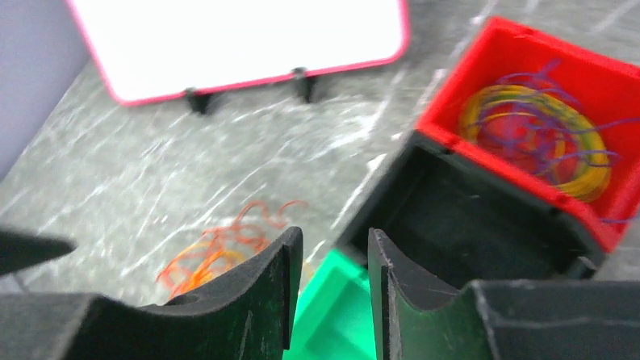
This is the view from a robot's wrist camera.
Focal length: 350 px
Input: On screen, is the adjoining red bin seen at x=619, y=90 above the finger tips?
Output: yes
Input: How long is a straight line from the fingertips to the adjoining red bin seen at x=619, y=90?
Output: 274 mm
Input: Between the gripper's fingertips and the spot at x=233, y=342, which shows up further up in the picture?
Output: the gripper's fingertips
